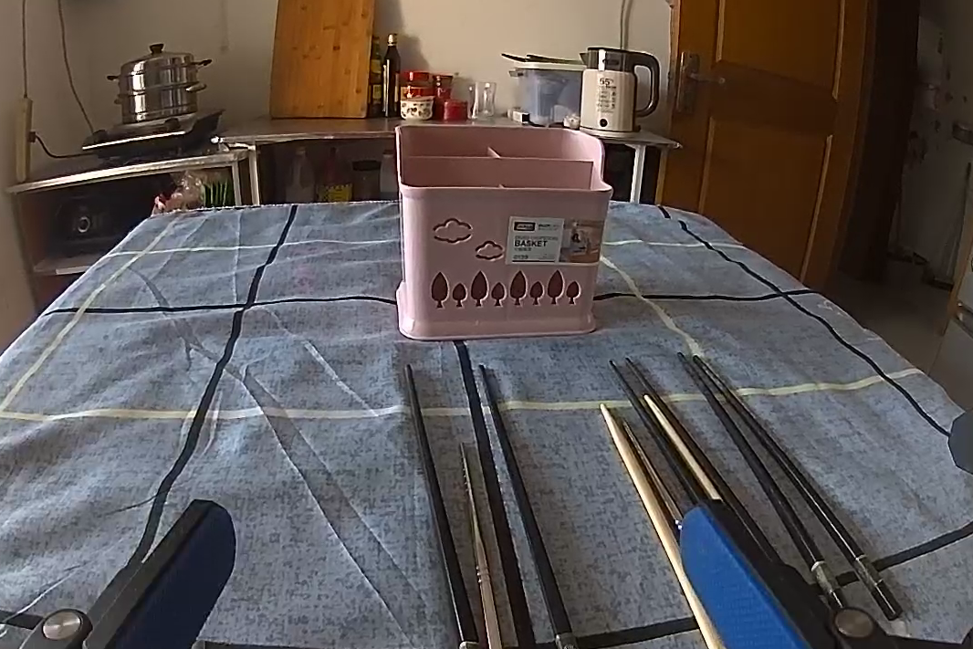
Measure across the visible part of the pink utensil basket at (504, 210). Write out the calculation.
Actual span ≈ 13.9 cm
Opposite edges: (403, 232), (602, 230)
Span in pixels = √((602 − 403)² + (232 − 230)²) = 199 px
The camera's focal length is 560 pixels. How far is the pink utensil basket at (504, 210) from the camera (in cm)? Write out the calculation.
Depth = focal length × actual span / span in pixels = 560 × 13.9 / 199 = 39.1 cm
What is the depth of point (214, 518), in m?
0.095
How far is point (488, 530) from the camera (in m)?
0.242
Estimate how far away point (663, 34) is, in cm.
163.9
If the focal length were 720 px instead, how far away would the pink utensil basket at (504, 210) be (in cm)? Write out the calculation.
Depth = focal length × actual span / span in pixels = 720 × 13.9 / 199 = 50.3 cm
